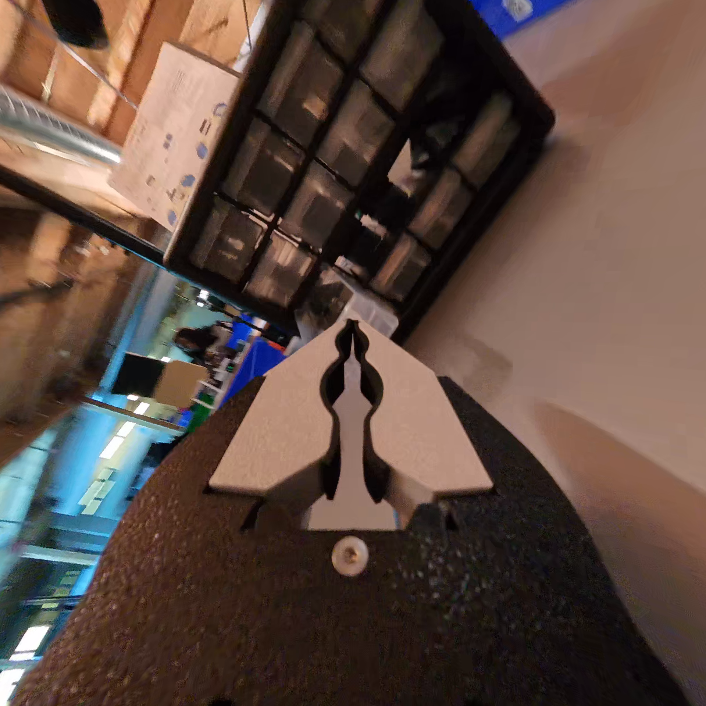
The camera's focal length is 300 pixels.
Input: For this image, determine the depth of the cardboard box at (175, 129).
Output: Close to 55.2cm.
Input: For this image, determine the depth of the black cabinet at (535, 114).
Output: Close to 22.7cm.
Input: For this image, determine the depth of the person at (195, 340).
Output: Close to 251.4cm.
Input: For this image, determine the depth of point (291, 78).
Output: Close to 19.5cm.
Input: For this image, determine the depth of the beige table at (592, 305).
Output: Close to 15.3cm.
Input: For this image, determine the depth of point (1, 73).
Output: Close to 252.8cm.
